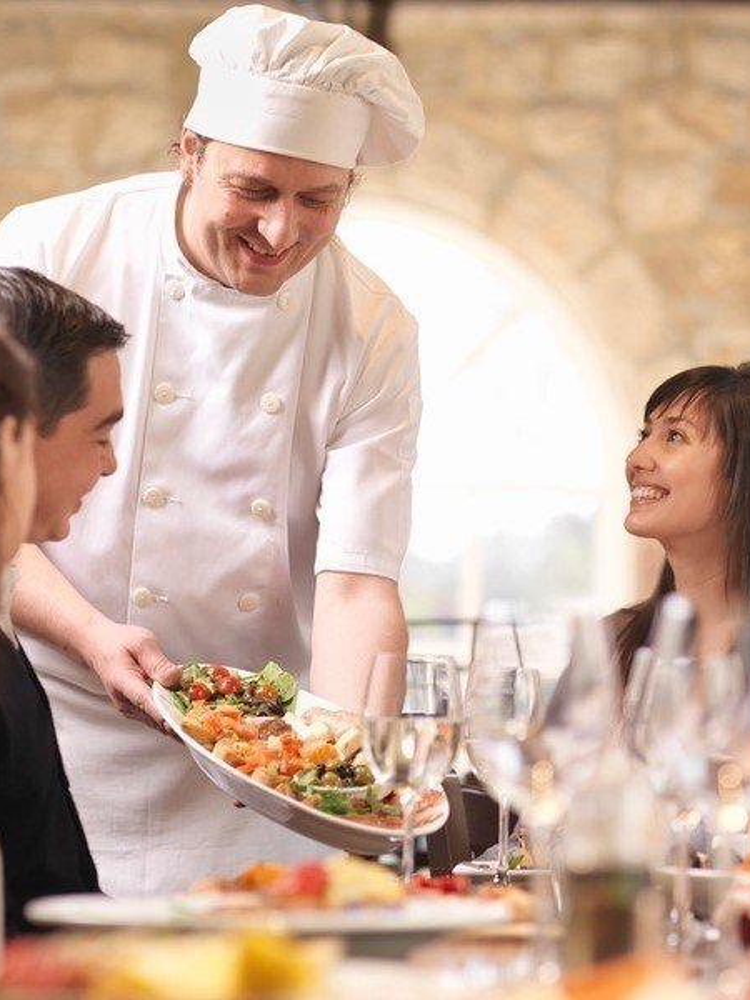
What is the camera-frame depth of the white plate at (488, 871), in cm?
235.9
